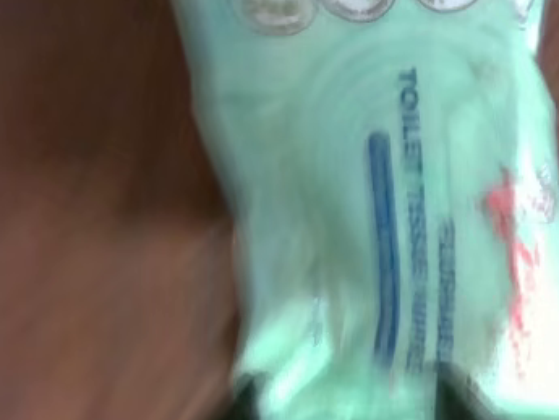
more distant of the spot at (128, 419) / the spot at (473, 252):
The spot at (128, 419).
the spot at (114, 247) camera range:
0.147 m.
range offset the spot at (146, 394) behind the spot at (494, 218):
0.064 m.
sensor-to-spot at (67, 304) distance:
0.152 m.
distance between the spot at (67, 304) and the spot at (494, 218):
0.118 m.
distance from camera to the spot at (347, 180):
0.094 m.
